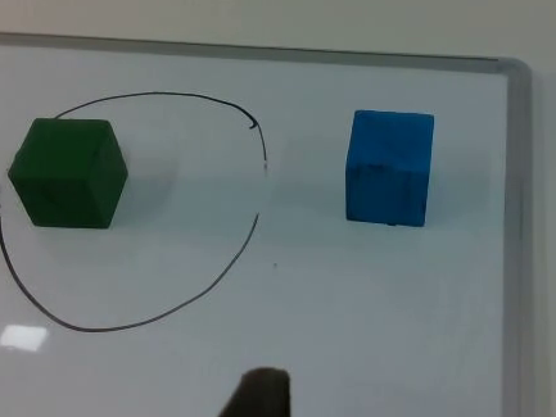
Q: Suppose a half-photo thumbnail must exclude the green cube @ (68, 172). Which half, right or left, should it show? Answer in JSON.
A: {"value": "right"}
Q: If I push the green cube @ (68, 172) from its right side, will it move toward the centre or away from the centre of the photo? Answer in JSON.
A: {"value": "away from the centre"}
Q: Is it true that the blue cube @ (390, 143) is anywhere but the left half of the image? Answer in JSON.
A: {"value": "yes"}
